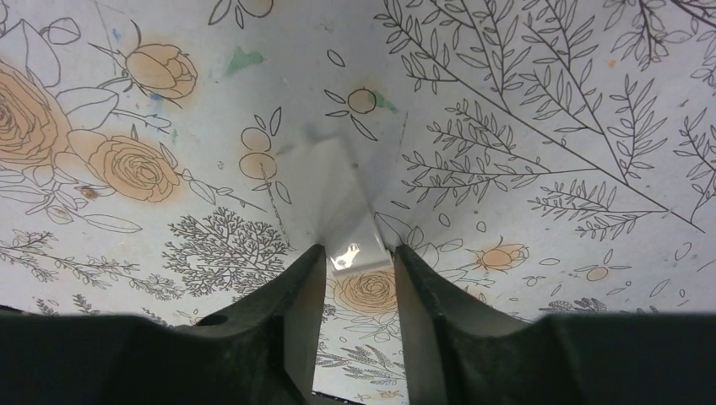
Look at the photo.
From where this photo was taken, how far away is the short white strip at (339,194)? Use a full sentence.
From the viewpoint of this photo, the short white strip at (339,194) is 132 millimeters away.
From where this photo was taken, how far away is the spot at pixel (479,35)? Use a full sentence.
From the viewpoint of this photo, the spot at pixel (479,35) is 98 millimeters away.
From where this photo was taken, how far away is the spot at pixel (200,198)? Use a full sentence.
From the viewpoint of this photo, the spot at pixel (200,198) is 132 millimeters away.
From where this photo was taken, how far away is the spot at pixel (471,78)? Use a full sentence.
From the viewpoint of this photo, the spot at pixel (471,78) is 106 millimeters away.
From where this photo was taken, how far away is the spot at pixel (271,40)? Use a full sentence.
From the viewpoint of this photo, the spot at pixel (271,40) is 99 millimeters away.
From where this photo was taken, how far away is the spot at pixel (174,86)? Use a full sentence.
From the viewpoint of this photo, the spot at pixel (174,86) is 106 millimeters away.
